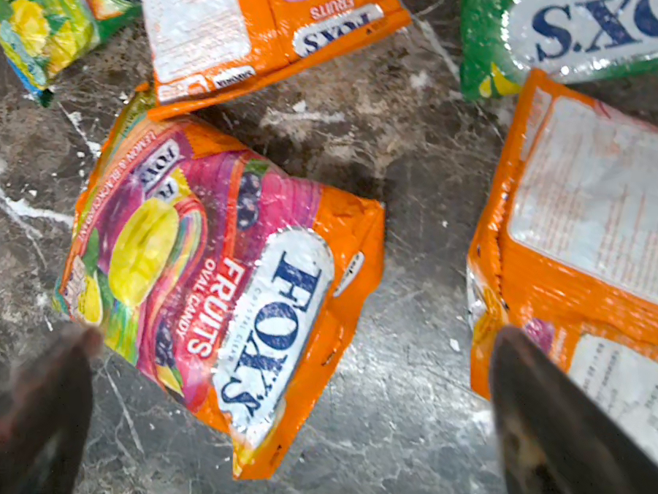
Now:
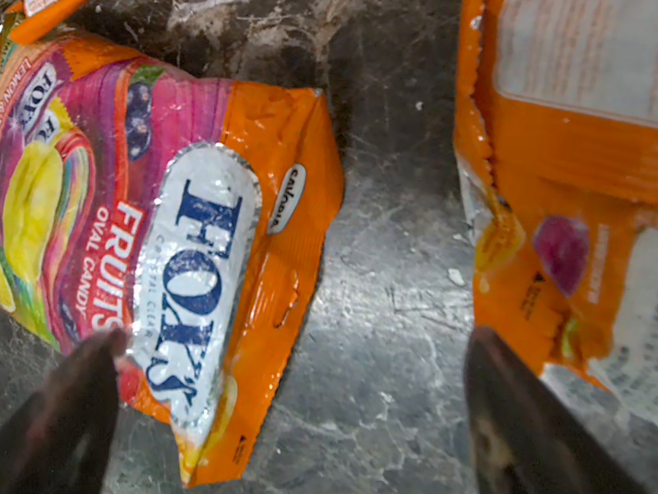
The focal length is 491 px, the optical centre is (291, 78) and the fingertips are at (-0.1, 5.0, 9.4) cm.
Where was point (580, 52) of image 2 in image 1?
[562, 225]
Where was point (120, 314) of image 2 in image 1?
[212, 341]
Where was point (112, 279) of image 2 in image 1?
[213, 314]
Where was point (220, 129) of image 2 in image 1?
[312, 219]
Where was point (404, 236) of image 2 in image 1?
[422, 311]
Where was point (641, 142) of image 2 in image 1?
[589, 284]
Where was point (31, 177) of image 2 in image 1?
[148, 226]
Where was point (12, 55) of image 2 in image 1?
[137, 125]
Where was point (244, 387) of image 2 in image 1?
[290, 407]
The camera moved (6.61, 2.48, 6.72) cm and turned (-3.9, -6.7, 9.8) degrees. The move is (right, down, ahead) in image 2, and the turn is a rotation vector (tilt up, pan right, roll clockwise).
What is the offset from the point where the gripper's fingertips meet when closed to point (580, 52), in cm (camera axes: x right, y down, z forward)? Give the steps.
Match in image 1: (562, 225)
Lens distortion: small, but non-square pixels can throw off triangulation
Depth by eye ≈ 10.4 cm
Right of the camera = (x − centre x) × depth / focal length = (580 − 291) × 10.4 / 491 = 6.1 cm
Down from the camera = (y − centre y) × depth / focal length = (52 − 78) × 10.4 / 491 = -0.6 cm
Offset = (right, down, depth) − fingertips = (6.1, -0.6, 10.4) − (-0.1, 5.0, 9.4) = (6.2, -5.6, 1.0) cm
Between the fingers? no
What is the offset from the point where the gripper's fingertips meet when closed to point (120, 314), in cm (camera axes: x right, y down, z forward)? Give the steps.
Match in image 1: (212, 341)
Lens distortion: small
Without the rotation = (212, 341) rotated by (3.9, 6.7, -9.8) degrees = (313, 302)
Shift in x = 313 − 120 = 193 px
Pixels from centre = 313 − 291 = 22 px
Depth = (focal length × move right − pixels from centre × move ahead) / shift = (491 × 6.61 − 22 × 6.72) / 193 = (3245.51 − 147.84) / 193 = 3097.67 / 193 = 16.1 cm
Right of the camera ≈ -5.6 cm
Down from the camera ≈ 7.2 cm
Offset = (right, down, depth) − fingertips = (-5.6, 7.2, 16.1) − (-0.1, 5.0, 9.4) = (-5.5, 2.2, 6.7) cm
Between the fingers? no
